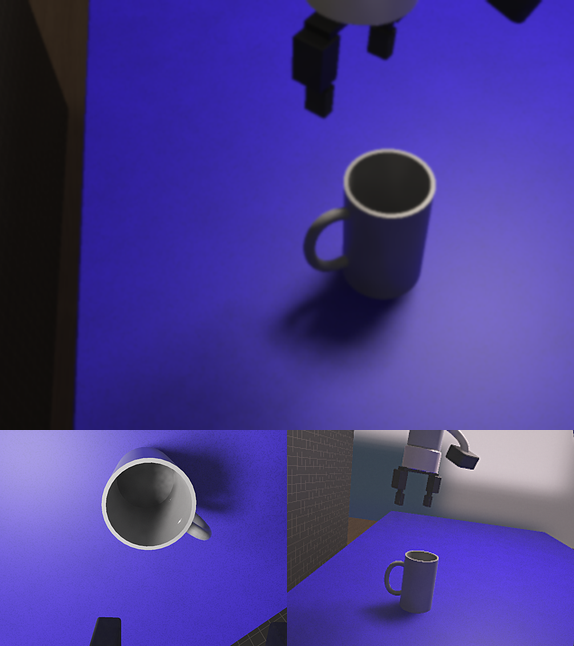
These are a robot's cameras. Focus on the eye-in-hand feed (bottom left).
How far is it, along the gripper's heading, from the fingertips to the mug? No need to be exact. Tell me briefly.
8 inches in the pointing direction.
